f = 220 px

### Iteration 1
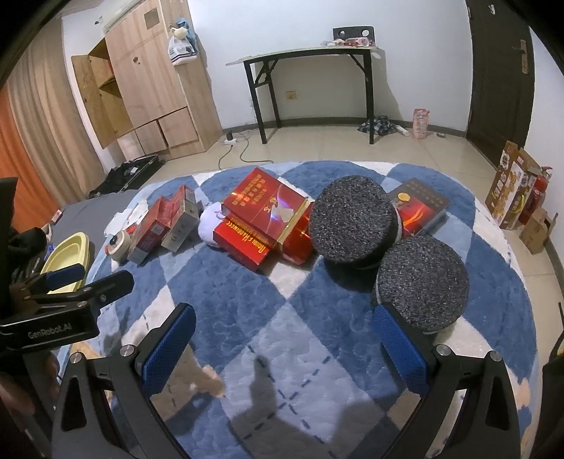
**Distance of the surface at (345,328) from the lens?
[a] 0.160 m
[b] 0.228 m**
[a]


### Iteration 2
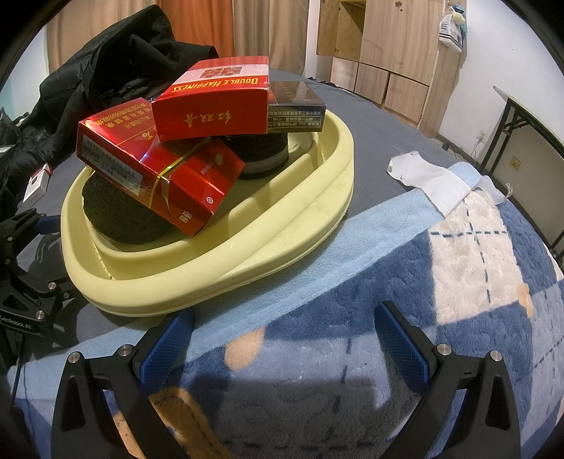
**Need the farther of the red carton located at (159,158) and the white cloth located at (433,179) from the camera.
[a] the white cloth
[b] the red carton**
[a]

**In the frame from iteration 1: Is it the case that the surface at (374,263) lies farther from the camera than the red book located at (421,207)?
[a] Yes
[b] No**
[b]

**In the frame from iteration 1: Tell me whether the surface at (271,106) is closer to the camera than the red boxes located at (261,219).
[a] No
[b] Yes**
[a]

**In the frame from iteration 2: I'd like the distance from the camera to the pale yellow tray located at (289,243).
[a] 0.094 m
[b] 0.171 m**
[a]

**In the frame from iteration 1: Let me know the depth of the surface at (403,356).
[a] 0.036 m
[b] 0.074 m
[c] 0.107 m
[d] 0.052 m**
[b]

